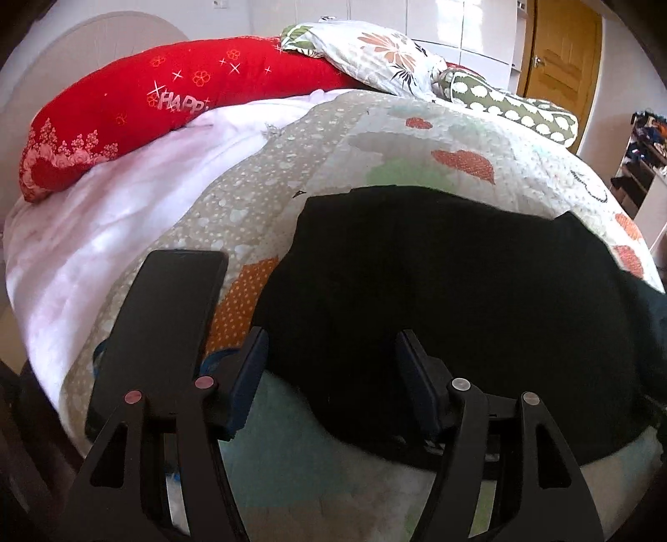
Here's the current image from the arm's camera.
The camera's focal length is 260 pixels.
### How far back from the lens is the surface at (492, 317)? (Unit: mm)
115mm.

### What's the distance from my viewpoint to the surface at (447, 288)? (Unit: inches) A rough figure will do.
5in.

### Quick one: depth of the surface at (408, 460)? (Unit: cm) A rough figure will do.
9cm.

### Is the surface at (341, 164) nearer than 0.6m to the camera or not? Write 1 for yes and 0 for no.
1

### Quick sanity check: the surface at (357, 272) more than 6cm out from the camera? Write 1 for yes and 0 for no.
1

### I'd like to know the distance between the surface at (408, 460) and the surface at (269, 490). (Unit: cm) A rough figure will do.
7cm.

